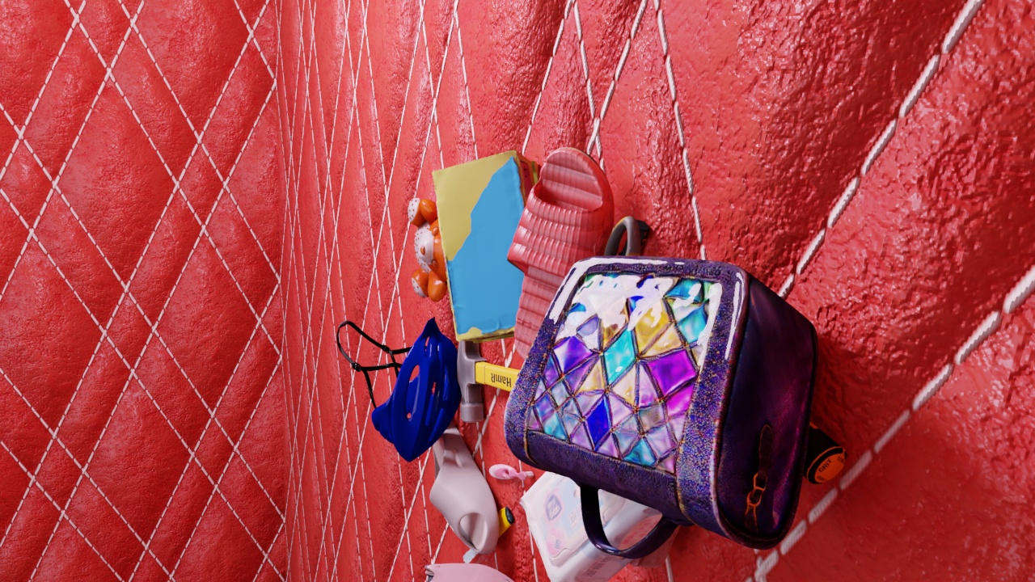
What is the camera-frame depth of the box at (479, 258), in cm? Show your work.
Opposite edges: (482, 157), (508, 336)
Actual size parallel to the image plane ≈ 22.4 cm
Apparent size = √((508 - 482)² + (336 - 157)²) = 181 px
Focal length ≈ 740 px
Distance from the camera = focal length × actual size / apparent size = 740 × 22.4 / 181 = 91.6 cm
